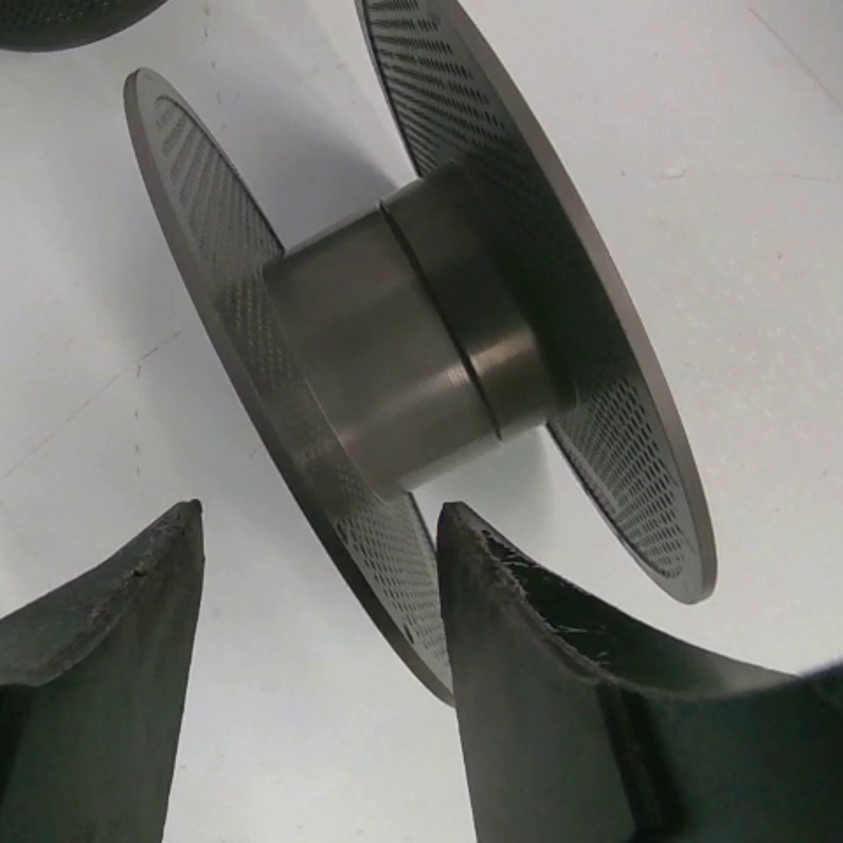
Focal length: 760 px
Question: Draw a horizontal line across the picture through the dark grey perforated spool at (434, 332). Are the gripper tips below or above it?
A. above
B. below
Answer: B.

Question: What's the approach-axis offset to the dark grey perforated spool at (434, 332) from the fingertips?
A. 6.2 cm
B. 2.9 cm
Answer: A.

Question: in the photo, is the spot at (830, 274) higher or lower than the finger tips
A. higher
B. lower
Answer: A.

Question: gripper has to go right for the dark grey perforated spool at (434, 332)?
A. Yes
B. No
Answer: A.

